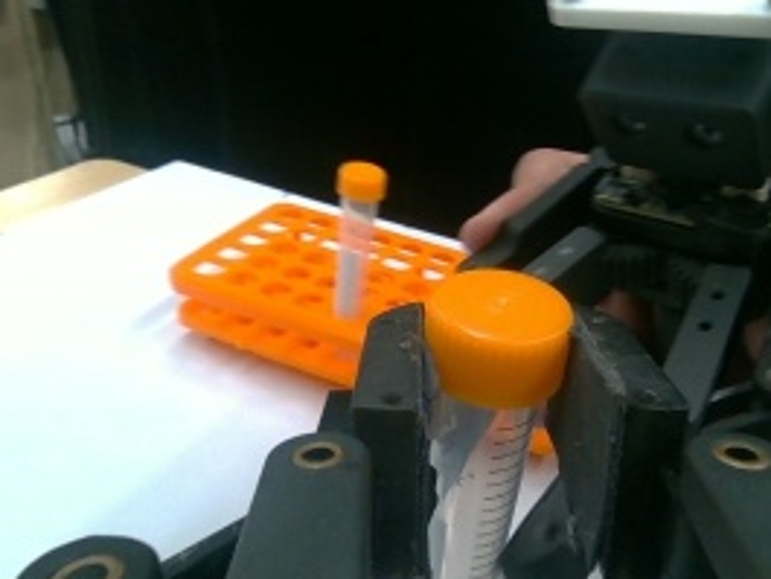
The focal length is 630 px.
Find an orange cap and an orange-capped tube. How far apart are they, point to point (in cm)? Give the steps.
Orange cap: at (487, 347), depth ≈ 8.8 cm
Orange-capped tube: at (478, 402), depth ≈ 9.1 cm
Gap in the image plane ≈ 0.8 cm
Depth gap = 9.1 - 8.8 = 0.3 cm
Straight-line distance = √(gap in the image plane² + depth gap²) = √(0.8² + 0.3²) = 0.9 cm
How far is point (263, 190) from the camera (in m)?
0.576
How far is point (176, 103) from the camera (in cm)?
139.2
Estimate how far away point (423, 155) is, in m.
1.144
